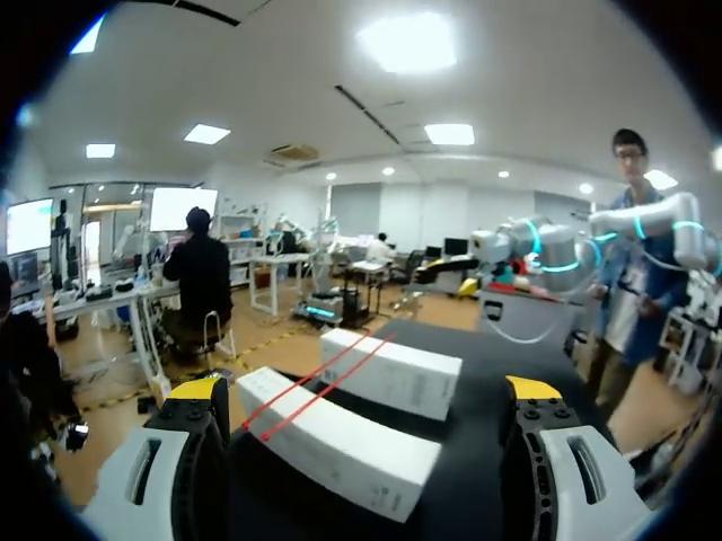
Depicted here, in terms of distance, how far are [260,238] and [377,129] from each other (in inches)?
122.18

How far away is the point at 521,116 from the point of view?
70.34 inches

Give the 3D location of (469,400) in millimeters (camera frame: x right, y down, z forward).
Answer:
(221, 262, 429)

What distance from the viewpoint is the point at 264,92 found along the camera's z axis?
5.899 ft

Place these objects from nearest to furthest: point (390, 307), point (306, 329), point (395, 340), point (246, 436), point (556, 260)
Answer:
point (246, 436)
point (556, 260)
point (395, 340)
point (306, 329)
point (390, 307)

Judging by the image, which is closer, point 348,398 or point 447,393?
point 447,393

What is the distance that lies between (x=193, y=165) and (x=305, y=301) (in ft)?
12.43

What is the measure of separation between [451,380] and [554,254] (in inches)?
15.12

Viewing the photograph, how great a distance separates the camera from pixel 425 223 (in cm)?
534.2

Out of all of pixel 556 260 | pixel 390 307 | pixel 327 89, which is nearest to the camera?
pixel 556 260

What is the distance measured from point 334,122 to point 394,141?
1.01 m

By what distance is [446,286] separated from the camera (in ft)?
15.87

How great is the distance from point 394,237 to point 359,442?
18.796 ft

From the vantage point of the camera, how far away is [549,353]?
1.994 ft

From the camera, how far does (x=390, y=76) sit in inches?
63.53

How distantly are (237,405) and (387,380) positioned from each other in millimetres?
1410

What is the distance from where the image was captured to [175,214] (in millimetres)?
1445

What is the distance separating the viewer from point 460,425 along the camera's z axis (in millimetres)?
355

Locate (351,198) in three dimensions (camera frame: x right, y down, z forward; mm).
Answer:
(-403, -2145, 6193)

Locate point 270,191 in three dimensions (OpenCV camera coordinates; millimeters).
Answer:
(-2191, -1995, 4885)

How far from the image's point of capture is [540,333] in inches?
57.53

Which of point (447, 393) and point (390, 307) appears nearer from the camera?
point (447, 393)

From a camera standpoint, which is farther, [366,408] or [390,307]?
[390,307]
